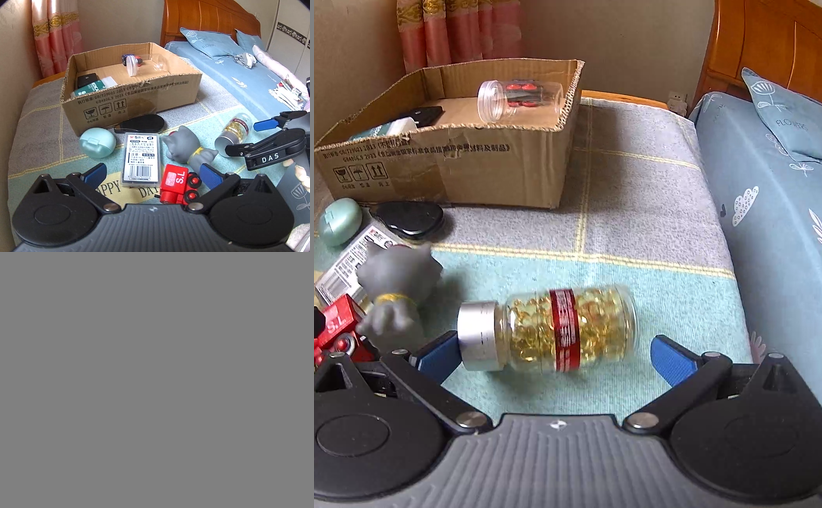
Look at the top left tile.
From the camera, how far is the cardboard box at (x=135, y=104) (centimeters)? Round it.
24 cm
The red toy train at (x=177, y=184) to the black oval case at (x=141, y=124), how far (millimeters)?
121 mm
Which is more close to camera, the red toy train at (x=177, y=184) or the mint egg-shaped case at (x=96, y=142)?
The red toy train
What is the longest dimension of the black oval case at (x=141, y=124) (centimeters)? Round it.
8 cm
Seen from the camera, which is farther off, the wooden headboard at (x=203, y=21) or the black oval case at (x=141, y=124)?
The wooden headboard
